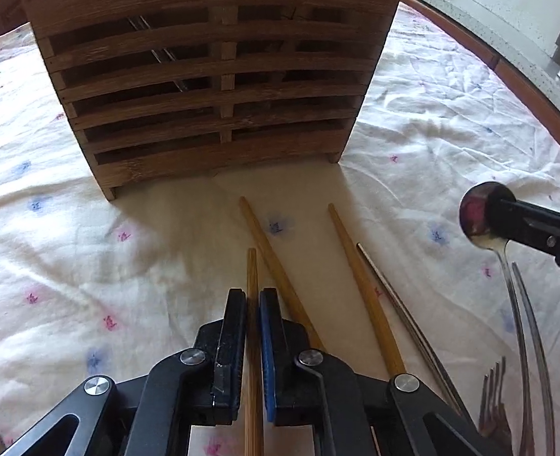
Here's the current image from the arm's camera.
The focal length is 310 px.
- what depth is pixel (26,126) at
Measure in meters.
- 0.168 m
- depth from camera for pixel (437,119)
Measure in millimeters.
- 236 mm
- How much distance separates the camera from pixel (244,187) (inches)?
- 6.5 in
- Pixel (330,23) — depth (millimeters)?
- 106 mm
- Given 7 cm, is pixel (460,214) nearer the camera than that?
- no
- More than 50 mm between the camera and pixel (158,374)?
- yes
